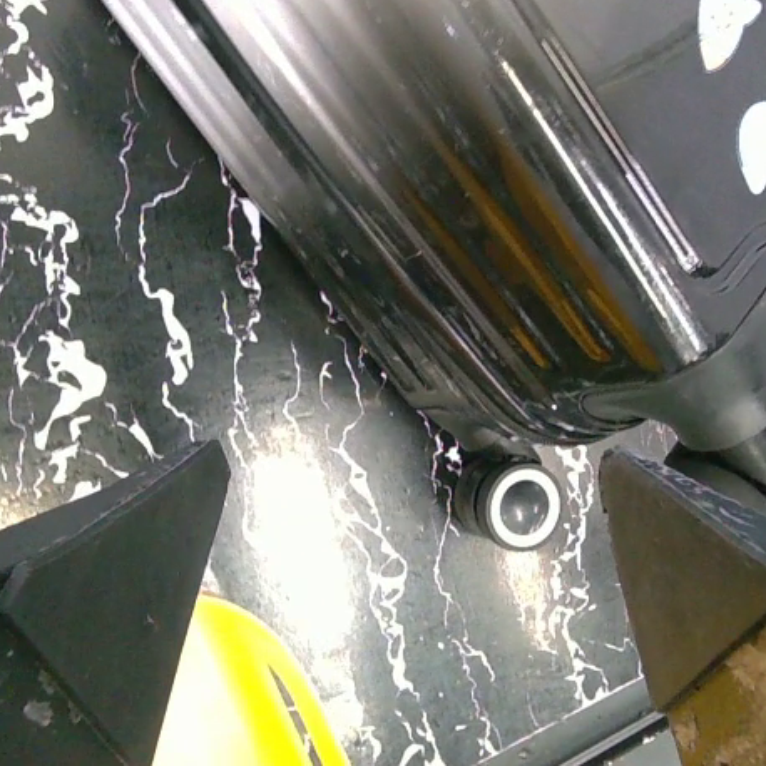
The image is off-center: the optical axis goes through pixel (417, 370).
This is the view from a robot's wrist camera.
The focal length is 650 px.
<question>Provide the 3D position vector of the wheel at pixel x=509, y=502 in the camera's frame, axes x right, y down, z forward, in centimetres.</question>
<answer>(5.4, 7.8, 38.6)</answer>
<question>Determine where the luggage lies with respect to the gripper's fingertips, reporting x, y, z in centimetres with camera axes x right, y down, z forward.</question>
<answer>(5.3, -7.5, 5.0)</answer>
